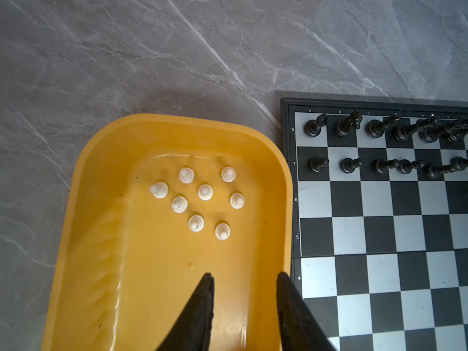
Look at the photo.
In terms of the image's left and right, which way does the small white plastic chessman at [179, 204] go to reach the board at [413, 265]?
A: right
B: left
A: right
Which direction, right or left, gets the yellow tray at [134, 261] over to the board at [413, 265]?
A: right
B: left
A: right
Which way in the image, up or down, should the robot move the small white plastic chessman to put it at the board at [413, 265]?
A: up
B: down
B: down
In the camera image, is the small white plastic chessman up or down from the yellow tray at [134, 261]?
A: up
B: down
A: up
